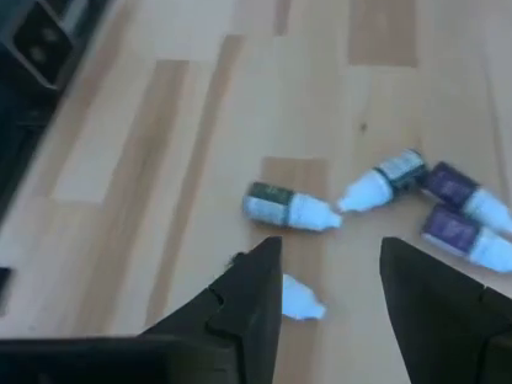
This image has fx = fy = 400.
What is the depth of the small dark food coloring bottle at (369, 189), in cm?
20.0
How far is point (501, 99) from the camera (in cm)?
24.0
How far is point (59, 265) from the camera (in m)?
0.208
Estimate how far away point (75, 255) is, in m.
0.210
